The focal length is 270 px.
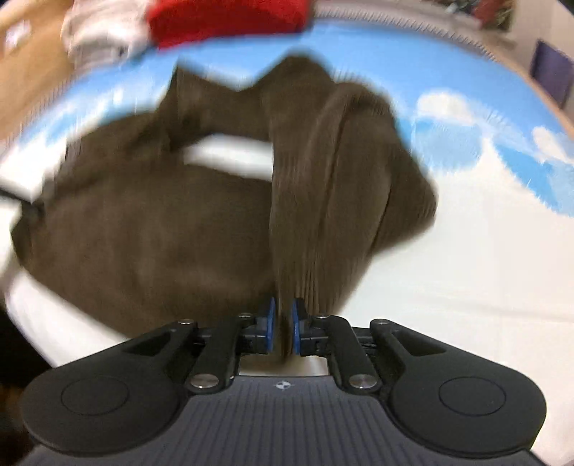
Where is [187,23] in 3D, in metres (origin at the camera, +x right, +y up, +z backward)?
(-0.340, 0.764, -0.660)

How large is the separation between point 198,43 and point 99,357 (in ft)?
3.480

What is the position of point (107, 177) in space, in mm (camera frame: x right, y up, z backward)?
(-285, 105, -356)

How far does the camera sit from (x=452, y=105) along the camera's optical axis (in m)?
0.433

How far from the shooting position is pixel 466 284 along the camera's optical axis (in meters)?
0.244

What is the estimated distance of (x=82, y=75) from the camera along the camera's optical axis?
2.775 ft

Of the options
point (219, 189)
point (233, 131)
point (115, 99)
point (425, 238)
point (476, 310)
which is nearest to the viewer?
point (476, 310)

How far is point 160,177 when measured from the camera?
341mm

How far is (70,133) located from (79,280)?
557 millimetres

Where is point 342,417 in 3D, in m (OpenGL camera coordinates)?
(0.012, -0.036, -0.046)

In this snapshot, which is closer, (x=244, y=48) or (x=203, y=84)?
(x=203, y=84)

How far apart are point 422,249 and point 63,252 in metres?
0.484

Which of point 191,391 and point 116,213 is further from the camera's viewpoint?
point 116,213

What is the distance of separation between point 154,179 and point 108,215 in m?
0.085

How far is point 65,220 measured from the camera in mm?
326

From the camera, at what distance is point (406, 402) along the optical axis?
0.047 meters

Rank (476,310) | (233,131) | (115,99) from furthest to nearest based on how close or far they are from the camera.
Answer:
1. (115,99)
2. (233,131)
3. (476,310)

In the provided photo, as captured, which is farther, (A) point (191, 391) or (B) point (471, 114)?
(B) point (471, 114)

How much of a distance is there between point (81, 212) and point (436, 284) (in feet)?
1.610

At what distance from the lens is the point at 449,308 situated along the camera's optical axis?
23.3 cm

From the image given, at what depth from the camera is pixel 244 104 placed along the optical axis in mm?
387

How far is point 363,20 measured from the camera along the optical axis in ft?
2.744

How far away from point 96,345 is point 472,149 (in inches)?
24.50
